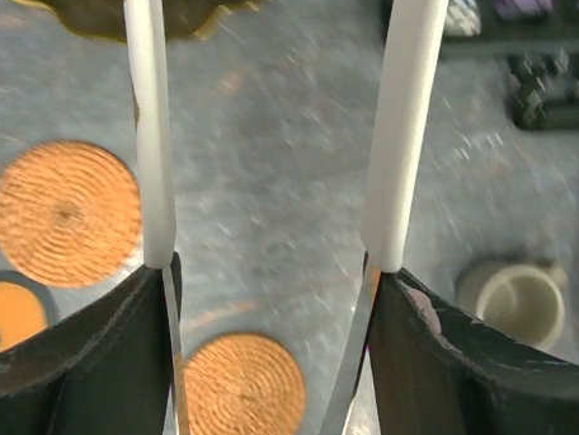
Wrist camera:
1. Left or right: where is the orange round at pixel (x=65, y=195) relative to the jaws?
Left.
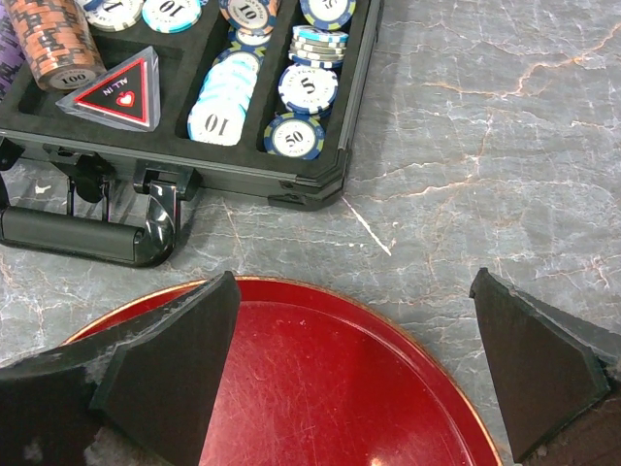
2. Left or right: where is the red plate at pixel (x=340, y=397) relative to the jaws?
Left.
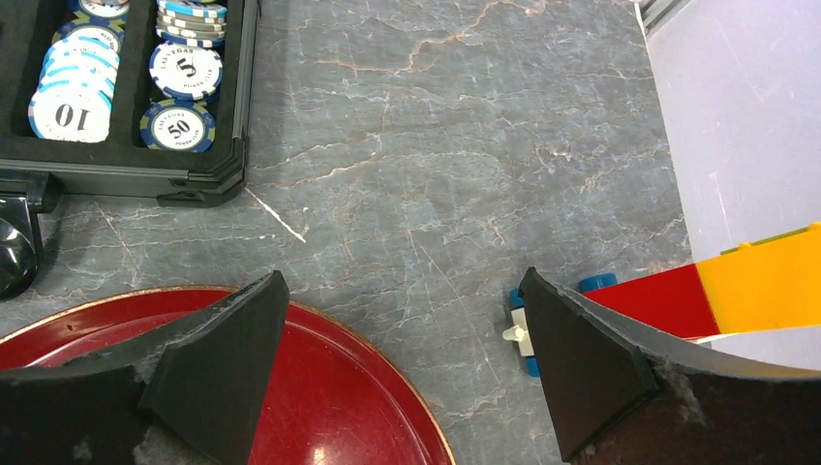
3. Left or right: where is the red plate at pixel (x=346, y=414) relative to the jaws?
Left.
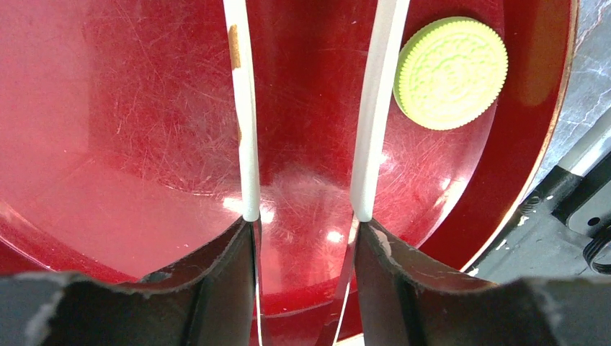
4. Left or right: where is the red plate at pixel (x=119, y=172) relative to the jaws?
Left.
